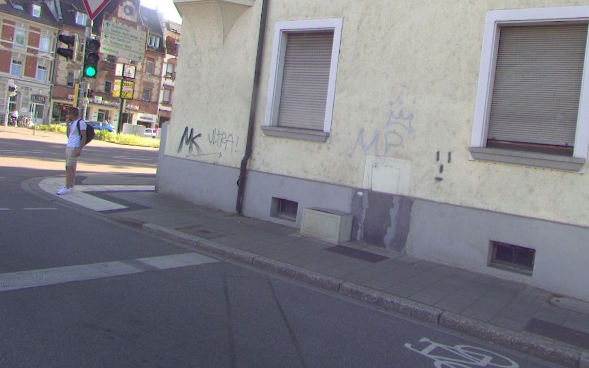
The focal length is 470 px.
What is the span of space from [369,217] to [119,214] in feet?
14.1

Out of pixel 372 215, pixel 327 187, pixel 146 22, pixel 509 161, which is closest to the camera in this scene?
pixel 509 161

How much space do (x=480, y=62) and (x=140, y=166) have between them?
50.6 feet

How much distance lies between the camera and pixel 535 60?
20.2 feet

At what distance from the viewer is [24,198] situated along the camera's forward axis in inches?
368

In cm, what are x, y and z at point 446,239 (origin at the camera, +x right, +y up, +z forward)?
(220, -79, 673)

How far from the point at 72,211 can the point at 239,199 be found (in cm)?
277

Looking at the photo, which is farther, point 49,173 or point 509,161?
point 49,173

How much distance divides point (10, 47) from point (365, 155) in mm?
57881

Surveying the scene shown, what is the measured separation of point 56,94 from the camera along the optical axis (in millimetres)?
58686

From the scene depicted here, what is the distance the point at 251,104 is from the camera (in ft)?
30.2

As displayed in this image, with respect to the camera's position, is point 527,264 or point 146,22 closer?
point 527,264

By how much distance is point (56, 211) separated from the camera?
8.47 metres

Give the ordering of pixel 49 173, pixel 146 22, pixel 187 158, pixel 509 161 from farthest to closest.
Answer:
1. pixel 146 22
2. pixel 49 173
3. pixel 187 158
4. pixel 509 161

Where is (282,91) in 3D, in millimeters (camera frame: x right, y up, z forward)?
(-211, 1676, 8976)

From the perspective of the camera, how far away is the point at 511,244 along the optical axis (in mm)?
6137

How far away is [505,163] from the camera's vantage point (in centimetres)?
619

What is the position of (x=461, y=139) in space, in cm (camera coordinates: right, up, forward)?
(244, 62, 666)

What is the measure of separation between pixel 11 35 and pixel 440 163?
2334 inches

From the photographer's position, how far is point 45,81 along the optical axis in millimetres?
57730

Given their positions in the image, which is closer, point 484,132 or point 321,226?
point 484,132

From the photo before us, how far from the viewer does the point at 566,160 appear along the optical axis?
18.5 ft

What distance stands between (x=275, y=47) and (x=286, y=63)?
0.33 metres
